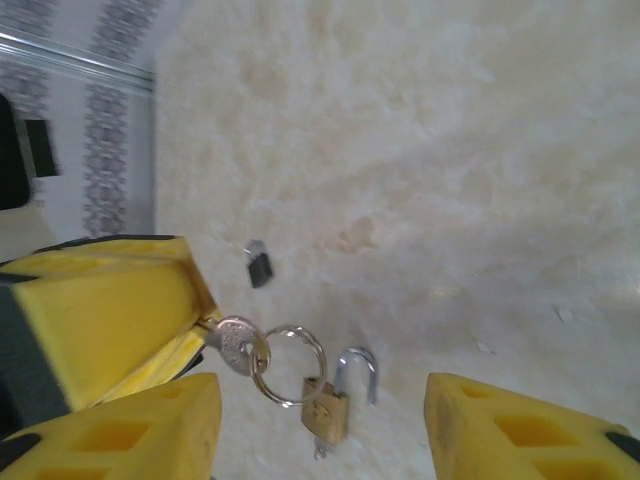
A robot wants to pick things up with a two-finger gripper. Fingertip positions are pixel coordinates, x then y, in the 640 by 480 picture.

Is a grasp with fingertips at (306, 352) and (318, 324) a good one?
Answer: Yes

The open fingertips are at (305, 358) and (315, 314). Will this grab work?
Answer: Yes

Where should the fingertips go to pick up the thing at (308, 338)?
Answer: [[305, 349], [312, 320]]

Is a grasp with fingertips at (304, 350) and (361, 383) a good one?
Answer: No

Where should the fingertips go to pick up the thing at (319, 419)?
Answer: [[301, 386], [354, 420]]

